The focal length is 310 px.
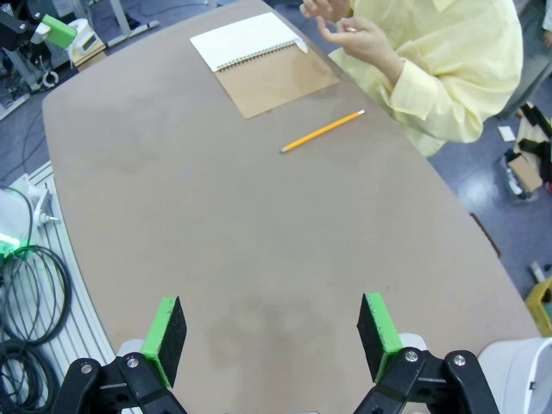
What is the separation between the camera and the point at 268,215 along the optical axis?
46.6 centimetres

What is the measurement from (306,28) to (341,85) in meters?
1.63

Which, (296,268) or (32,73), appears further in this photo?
(32,73)

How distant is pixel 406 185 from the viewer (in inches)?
19.36

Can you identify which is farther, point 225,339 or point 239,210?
point 239,210

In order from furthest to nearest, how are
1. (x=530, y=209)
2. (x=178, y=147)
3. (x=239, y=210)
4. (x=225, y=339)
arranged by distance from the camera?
(x=530, y=209), (x=178, y=147), (x=239, y=210), (x=225, y=339)

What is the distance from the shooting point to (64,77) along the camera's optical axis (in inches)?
68.05

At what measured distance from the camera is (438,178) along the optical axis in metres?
0.50

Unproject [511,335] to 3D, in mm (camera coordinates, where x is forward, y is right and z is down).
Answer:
(399, 398, 205)

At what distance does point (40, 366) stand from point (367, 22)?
3.006 ft

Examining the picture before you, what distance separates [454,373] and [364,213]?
1.332ft

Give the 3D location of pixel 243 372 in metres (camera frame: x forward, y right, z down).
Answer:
(0.385, -0.046, 0.211)

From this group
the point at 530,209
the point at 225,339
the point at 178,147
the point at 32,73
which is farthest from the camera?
the point at 32,73

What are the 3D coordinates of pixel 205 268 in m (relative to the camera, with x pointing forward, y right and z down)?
(0.435, -0.103, 0.076)

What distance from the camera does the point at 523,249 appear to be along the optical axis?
1391mm

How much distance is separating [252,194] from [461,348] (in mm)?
410

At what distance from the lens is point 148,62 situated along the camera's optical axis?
58.4 centimetres

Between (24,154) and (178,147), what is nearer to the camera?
(178,147)

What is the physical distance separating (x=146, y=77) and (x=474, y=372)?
0.68 metres

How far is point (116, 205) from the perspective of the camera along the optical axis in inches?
18.33

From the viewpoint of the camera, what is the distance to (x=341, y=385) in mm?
380

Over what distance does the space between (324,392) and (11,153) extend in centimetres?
225.5

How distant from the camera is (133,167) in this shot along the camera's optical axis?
49.0cm
